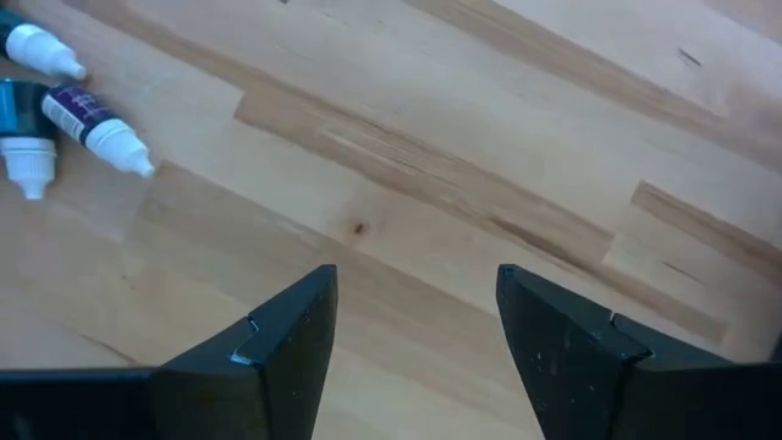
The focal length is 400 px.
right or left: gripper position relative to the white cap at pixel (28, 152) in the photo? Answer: Right.
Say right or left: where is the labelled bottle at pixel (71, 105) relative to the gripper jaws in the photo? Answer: Left.
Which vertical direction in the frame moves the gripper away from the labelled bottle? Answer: Down.
